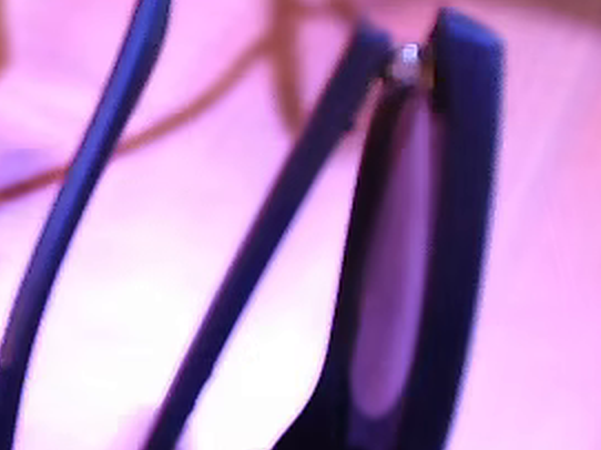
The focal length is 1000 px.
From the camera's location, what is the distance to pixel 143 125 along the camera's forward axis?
0.718 feet

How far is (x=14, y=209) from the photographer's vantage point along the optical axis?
199mm

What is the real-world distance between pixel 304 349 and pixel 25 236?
0.218 ft

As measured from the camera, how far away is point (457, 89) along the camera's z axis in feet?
0.265

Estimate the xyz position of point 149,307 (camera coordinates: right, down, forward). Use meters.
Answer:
(-0.032, 0.017, 0.208)

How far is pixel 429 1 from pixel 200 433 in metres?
0.133

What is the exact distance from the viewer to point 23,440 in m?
0.188

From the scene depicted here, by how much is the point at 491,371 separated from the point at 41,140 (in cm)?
12.2

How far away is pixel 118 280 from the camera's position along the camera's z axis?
0.206m

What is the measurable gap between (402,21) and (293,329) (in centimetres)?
9.1

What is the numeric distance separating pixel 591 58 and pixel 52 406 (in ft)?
0.618

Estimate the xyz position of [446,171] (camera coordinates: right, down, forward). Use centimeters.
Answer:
(1.2, -0.4, 8.0)

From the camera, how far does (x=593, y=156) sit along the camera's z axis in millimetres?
287

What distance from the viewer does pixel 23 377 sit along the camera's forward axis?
19.0cm

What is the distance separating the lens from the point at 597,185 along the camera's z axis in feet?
0.936

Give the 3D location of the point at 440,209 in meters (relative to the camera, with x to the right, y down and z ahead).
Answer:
(0.011, -0.001, 0.080)

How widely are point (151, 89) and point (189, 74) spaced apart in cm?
1.0

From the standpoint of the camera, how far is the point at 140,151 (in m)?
0.217
